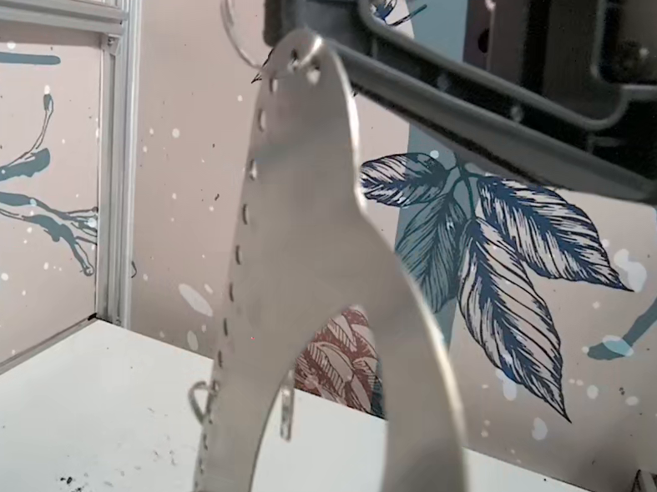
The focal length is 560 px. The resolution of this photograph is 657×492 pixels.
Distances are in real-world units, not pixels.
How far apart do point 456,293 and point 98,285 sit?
0.532 metres

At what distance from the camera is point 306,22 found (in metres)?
0.097

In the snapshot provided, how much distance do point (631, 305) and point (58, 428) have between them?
62.6cm

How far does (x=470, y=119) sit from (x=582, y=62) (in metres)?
0.027

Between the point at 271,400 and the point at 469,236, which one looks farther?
the point at 469,236

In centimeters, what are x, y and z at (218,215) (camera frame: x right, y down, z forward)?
(-15.8, -4.2, 78.2)

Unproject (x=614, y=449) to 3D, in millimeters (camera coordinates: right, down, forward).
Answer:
(318, 213, 706)

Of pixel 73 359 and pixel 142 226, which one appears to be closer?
pixel 73 359

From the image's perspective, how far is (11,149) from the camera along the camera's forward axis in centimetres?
64.7

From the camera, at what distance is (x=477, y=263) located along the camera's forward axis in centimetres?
68.9

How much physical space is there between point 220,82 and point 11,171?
0.942 feet

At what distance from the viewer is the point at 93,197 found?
801 mm

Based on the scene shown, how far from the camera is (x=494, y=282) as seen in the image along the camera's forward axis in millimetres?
690

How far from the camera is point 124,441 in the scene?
584 mm

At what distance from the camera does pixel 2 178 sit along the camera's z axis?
0.643 meters

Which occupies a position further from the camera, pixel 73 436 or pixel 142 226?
pixel 142 226

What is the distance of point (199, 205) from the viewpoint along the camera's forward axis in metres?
0.790
